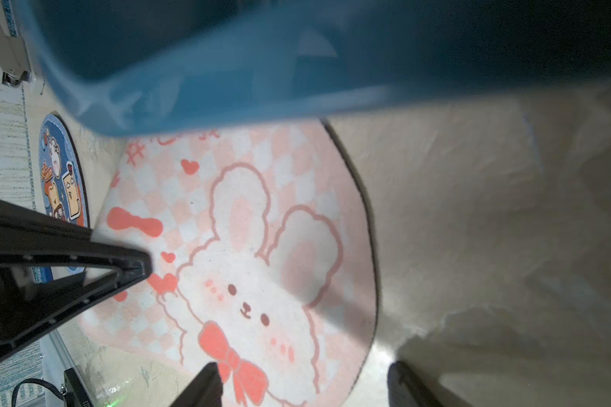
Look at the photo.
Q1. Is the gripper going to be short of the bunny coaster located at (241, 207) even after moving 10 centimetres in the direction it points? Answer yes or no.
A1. No.

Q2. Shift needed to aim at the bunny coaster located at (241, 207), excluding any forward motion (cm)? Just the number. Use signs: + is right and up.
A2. -3.2, 4.2

